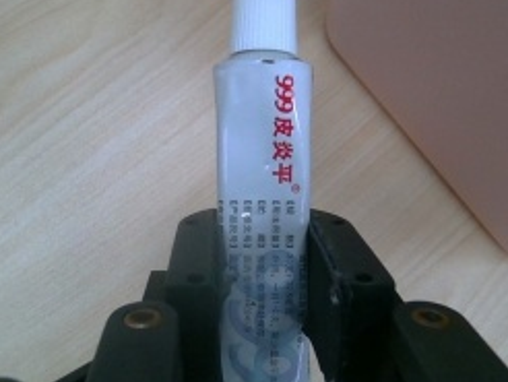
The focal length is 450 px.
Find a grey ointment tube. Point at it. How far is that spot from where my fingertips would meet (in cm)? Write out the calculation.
Where the fingertips would meet: at (257, 248), depth ≈ 11.4 cm
Grey ointment tube: at (263, 188), depth ≈ 9.6 cm
Forward = object depth − fingertip depth = 9.6 − 11.4 = -1.8 cm
Right of the fingertips ≈ 0.0 cm
Down from the fingertips ≈ -1.4 cm
Straight-line distance = √(forward² + right² + down²) = √((-1.8)² + 0.0² + (-1.4)²) = 2.3 cm
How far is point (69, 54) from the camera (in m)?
0.170
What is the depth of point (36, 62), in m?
0.167
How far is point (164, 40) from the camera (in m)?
0.178
